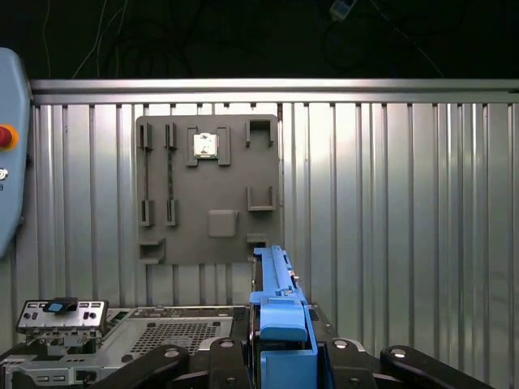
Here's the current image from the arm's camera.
The object @ [276, 284] and the grey fixture plate @ [206, 190]: which of them is farther from the lens?
Answer:
The grey fixture plate
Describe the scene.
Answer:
A grey plate with raised holders rests on a ribbed metal surface, with a small square chip near its top. A black and blue gripper reaches in from the bottom, next to some electronic hardware at the lower left. Part of a light blue controller with a red button shows at the left edge.
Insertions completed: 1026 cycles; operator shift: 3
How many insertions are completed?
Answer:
1026 cycles
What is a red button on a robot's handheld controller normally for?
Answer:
Emergency stopping the robot
Width across the grey fixture plate @ [206, 190], please.
Answer:
About 204 mm
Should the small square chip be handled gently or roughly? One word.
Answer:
Gently
